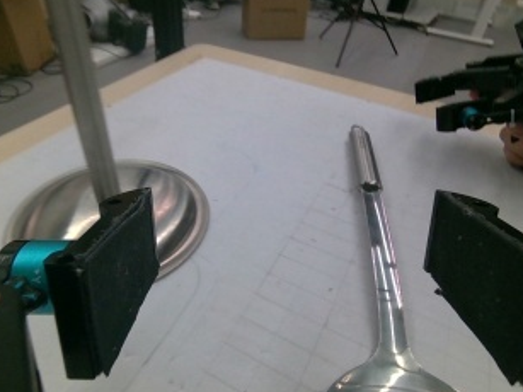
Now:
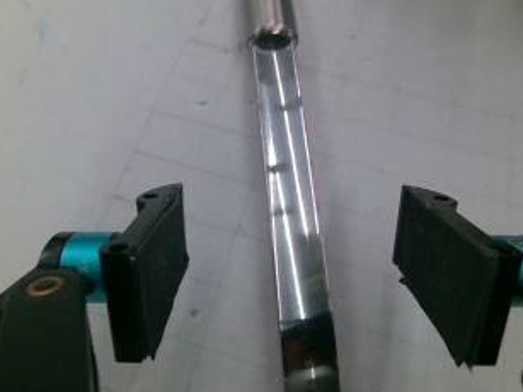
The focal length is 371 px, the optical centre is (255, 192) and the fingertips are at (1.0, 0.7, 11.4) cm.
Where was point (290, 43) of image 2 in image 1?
[379, 190]
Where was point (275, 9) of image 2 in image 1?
[370, 173]
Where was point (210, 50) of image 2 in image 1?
[336, 189]
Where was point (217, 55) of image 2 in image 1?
[340, 192]
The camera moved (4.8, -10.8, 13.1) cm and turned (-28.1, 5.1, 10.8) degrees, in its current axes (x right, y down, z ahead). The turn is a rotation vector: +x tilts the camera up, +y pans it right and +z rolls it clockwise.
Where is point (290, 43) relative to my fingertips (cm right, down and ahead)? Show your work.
Match in image 1: (379, 190)
Lens distortion: small
Corrected for the turn = (379, 190) rotated by (28.1, -5.1, -10.8) degrees = (337, -30)
Parallax in y = -30 - 43 = -73 px
Pixels from centre = -30 - 192 = -222 px
Depth = (focal length · move down - pixels from centre · move ahead) / parallax = (371 · (-10.8) - (-222) · 13.1) / (-73) = (-4006.8 - (-2908.2)) / (-73) = -1098.6 / (-73) = 15.0 cm
Right of the camera = (x - centre x) · depth / focal length = (290 - 255) · 15.0 / 371 = 1.4 cm
Down from the camera = (y - centre y) · depth / focal length = (43 - 192) · 15.0 / 371 = -6.0 cm
From the fingertips = (right, down, depth) - fingertips = (1.4, -6.0, 15.0) - (1.0, 0.7, 11.4) = (0.4, -6.7, 3.6) cm
If I closed now, would that point be between the fingertips? no
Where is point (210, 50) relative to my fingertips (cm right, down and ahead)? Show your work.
Match in image 1: (336, 189)
Lens distortion: small
Corrected for the turn = (336, 189) rotated by (28.1, -5.1, -10.8) degrees = (290, -22)
Parallax in x = 290 - 210 = 80 px
Pixels from centre = 290 - 255 = 35 px
Depth = (focal length · move right - pixels from centre · move ahead) / parallax = (371 · 4.8 - 35 · 13.1) / 80 = (1780.8 - 458.5) / 80 = 1322.3 / 80 = 16.5 cm
Right of the camera = (x - centre x) · depth / focal length = (210 - 255) · 16.5 / 371 = -2.0 cm
Down from the camera = (y - centre y) · depth / focal length = (50 - 192) · 16.5 / 371 = -6.3 cm
From the fingertips = (right, down, depth) - fingertips = (-2.0, -6.3, 16.5) - (1.0, 0.7, 11.4) = (-3.0, -7.0, 5.1) cm
If I closed now, would that point be between the fingertips? no
